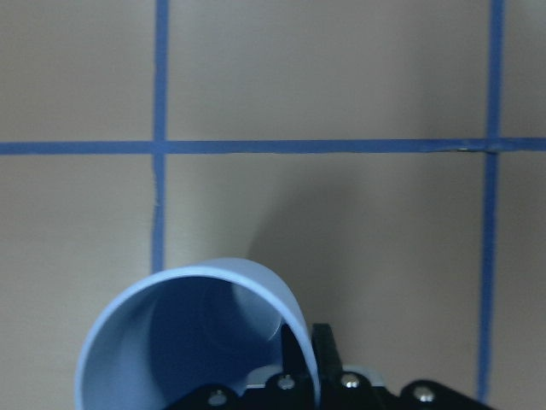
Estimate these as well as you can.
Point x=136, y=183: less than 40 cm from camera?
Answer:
yes
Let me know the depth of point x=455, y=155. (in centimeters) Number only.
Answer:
28.9
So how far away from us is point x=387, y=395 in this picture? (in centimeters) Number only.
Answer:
11.5
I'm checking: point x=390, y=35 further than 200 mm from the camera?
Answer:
yes
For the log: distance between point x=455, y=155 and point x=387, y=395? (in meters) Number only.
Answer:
0.220
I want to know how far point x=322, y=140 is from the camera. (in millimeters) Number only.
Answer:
286
